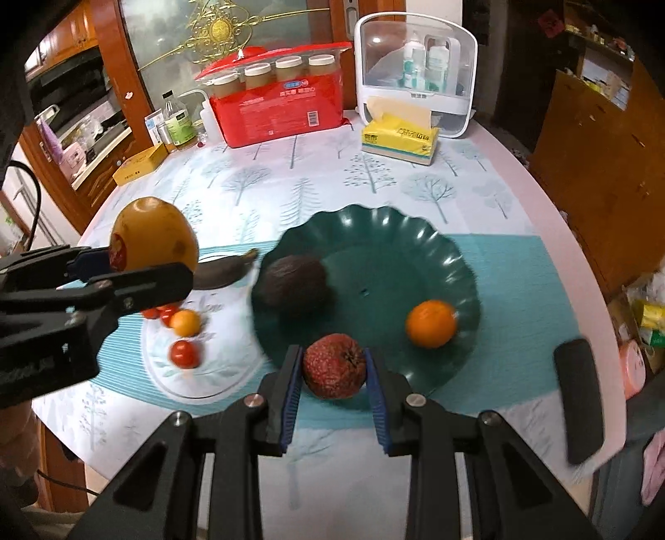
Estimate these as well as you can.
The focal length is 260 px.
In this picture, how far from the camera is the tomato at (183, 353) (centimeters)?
Maybe 23.0 cm.
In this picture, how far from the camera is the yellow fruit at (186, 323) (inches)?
The depth is 9.8 in.
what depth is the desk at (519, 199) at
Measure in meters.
The depth is 0.350 m.
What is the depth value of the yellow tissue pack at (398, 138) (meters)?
Around 0.386 m.
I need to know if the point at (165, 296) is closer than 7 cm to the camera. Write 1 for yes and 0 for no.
0
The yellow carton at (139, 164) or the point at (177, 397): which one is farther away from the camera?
The yellow carton at (139, 164) is the farther one.
